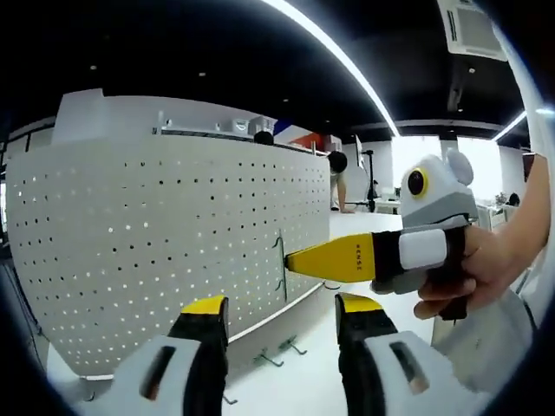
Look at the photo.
The distance from the camera to the surface at (362, 117) is 3.8 m.
The estimated distance from the surface at (332, 339) to the surface at (163, 97) is 3.2 m.
From the lens, the surface at (332, 339) is about 0.3 m away.
Of the surface at (169, 327) and the surface at (163, 97), the one nearer the lens is the surface at (169, 327).
The depth of the surface at (240, 120) is 2.5 m.
